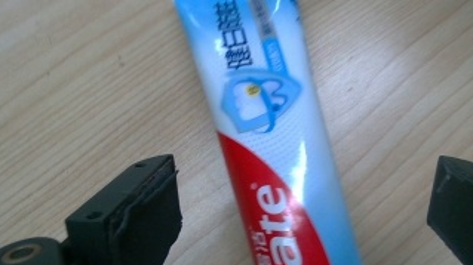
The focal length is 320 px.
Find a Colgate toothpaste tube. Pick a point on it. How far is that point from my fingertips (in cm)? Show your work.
Where the fingertips would meet: at (313, 183), depth ≈ 11.2 cm
Colgate toothpaste tube: at (243, 33), depth ≈ 13.5 cm
Forward = object depth − fingertip depth = 13.5 − 11.2 = 2.3 cm
Right of the fingertips ≈ -2.7 cm
Down from the fingertips ≈ -6.3 cm
Distance = √(forward² + right² + down²) = √(2.3² + (-2.7)² + (-6.3)²) = 7.2 cm
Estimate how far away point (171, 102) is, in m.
0.151
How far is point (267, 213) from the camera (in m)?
0.113
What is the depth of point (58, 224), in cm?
14.4
